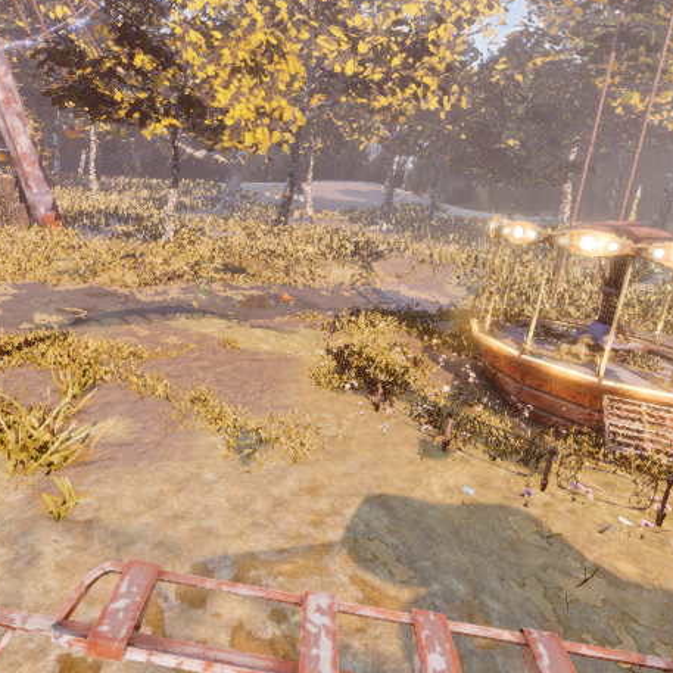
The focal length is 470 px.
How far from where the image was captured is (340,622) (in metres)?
6.57

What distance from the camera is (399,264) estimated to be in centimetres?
3514

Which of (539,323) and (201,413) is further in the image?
(539,323)

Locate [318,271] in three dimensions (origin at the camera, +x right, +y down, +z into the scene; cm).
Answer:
(-133, -456, 3201)

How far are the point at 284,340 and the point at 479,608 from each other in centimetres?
1065

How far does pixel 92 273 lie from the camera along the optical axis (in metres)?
22.6

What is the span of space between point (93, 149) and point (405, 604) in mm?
64641

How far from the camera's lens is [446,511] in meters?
9.18

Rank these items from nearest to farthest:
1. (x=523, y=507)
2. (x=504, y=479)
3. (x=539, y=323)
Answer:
(x=523, y=507), (x=504, y=479), (x=539, y=323)

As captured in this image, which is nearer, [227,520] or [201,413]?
[227,520]

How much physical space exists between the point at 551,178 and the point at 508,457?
158ft

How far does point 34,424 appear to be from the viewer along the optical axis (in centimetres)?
800

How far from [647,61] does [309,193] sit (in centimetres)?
3976

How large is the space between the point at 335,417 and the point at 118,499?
5.47m

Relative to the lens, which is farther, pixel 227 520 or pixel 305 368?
pixel 305 368

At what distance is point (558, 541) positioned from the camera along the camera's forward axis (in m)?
9.01

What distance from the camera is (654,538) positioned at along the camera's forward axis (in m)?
9.62

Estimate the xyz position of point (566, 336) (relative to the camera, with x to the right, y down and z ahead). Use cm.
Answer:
(837, -14, 1858)

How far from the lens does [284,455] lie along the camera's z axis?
9789 millimetres

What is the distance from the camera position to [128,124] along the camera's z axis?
22.7 meters

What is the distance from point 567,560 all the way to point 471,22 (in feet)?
211

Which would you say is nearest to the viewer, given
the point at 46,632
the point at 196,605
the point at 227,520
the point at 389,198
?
the point at 46,632

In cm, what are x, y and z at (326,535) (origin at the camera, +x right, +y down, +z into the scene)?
(-22, 313, 798)
